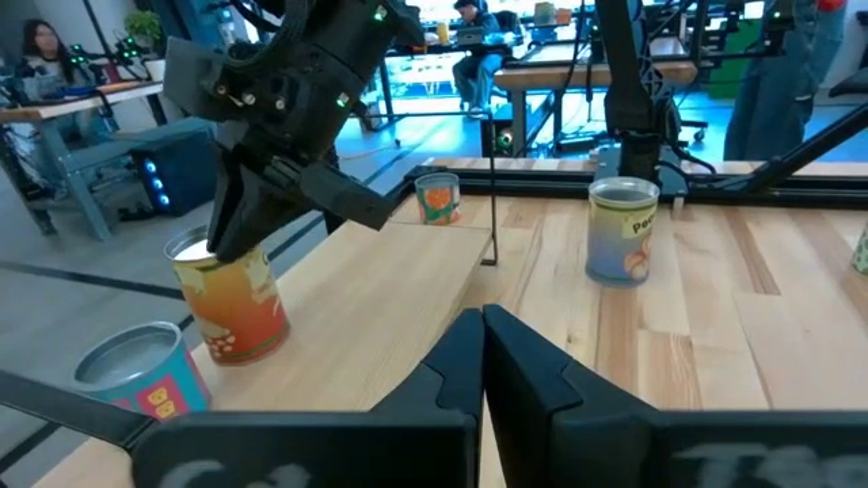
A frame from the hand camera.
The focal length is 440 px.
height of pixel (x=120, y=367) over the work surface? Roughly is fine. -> 10 centimetres
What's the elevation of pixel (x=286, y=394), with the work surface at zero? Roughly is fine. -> 5 centimetres
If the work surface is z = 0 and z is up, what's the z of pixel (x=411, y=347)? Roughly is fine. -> 5 centimetres
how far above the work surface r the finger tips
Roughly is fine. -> 22 centimetres
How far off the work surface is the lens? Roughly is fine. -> 29 centimetres
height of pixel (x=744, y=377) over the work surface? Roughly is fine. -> 0 centimetres
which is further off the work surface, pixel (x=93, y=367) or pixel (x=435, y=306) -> Pixel (x=93, y=367)
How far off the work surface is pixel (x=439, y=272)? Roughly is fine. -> 4 centimetres
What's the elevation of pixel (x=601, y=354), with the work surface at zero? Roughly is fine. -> 0 centimetres
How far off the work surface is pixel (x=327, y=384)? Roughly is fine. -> 5 centimetres
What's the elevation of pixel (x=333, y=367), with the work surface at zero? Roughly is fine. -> 5 centimetres
